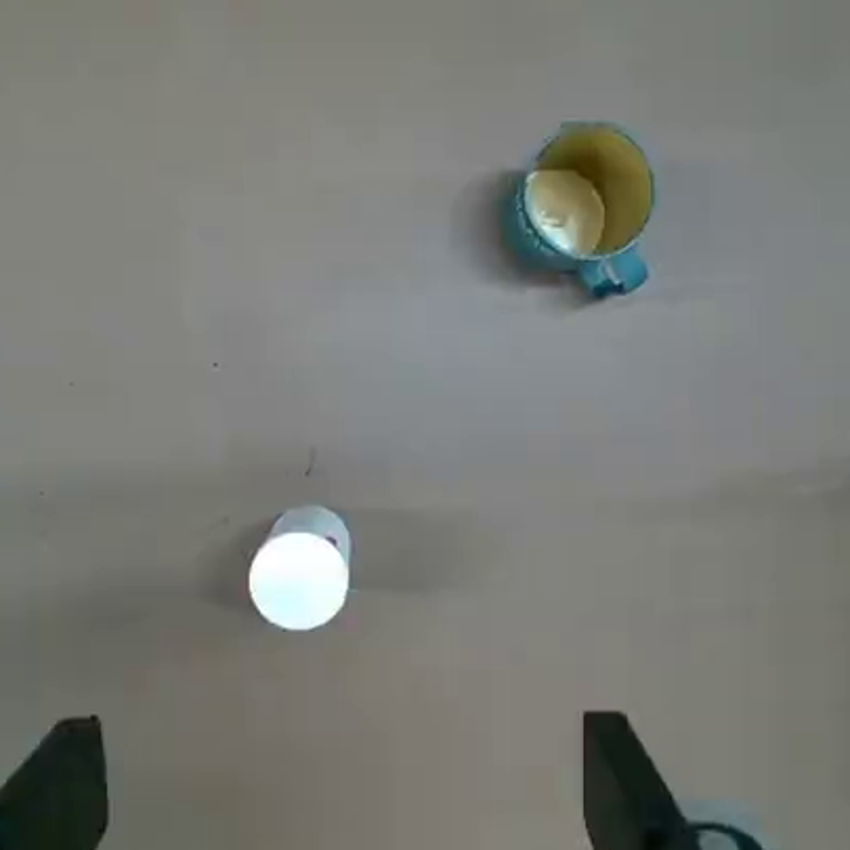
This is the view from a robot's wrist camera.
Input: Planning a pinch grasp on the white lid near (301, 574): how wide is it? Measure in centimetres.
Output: 6 cm
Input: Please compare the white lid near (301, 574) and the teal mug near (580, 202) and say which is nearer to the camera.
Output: the white lid
